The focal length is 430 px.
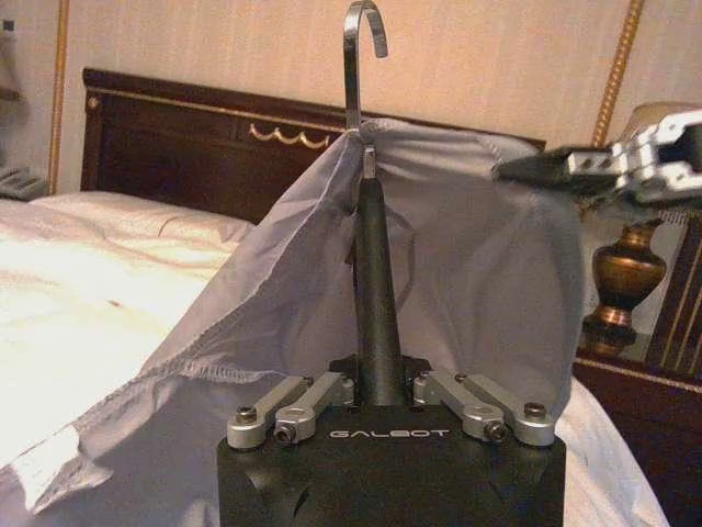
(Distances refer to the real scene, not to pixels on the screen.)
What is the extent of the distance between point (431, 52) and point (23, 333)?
1.611m

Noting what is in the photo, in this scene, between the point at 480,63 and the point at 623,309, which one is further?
the point at 480,63

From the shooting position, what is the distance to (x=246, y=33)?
5.923 feet

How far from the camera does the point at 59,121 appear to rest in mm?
2042

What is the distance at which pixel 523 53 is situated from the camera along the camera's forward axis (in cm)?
160.1

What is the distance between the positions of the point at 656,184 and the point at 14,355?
2.220 feet

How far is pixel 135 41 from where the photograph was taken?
1.909m

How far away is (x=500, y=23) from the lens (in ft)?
5.262

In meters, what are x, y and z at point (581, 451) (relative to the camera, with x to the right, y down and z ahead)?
(0.319, 0.256, 0.598)

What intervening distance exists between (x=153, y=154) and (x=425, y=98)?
1.203m

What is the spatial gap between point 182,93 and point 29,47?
87.7cm

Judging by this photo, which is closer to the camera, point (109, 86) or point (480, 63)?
point (480, 63)

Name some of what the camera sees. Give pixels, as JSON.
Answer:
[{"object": "shirt", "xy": [483, 276]}]

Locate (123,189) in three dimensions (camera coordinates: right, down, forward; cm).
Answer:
(-105.3, -36.3, 197.2)

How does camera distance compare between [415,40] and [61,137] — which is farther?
[61,137]

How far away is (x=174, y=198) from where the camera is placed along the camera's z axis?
75.75 inches

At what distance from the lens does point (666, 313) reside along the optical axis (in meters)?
1.594

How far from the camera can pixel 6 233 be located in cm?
94.6
